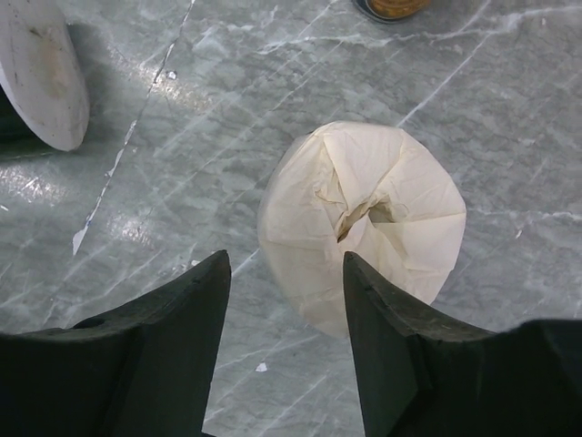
The axial distance from the jaws to the cream-wrapped roll seen at x=360, y=188 is 4 centimetres.
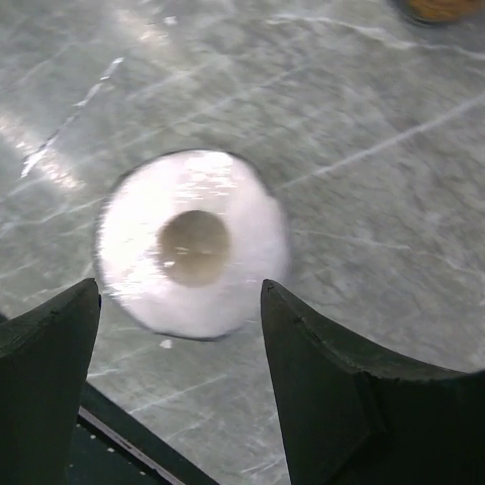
The axial distance from the jaws to the cream paper-wrapped roll is 5 centimetres.
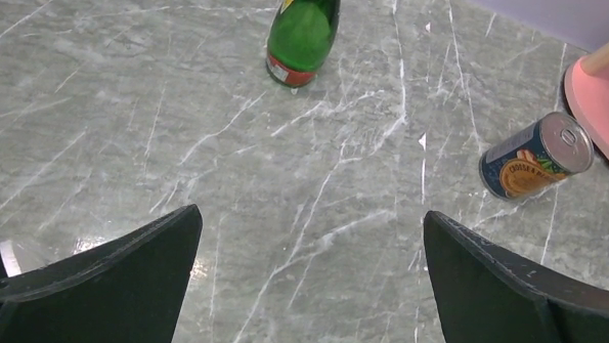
The axial distance from the jaws to the green bottle is 28 centimetres.
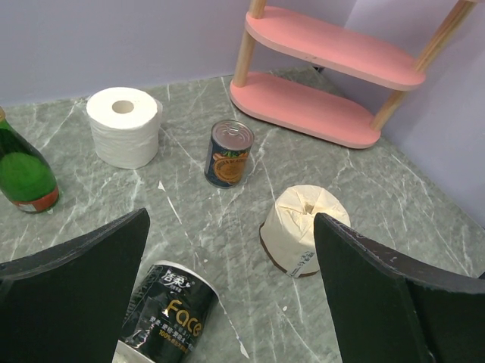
The axial distance from the jaws to the green bottle is 17 centimetres.
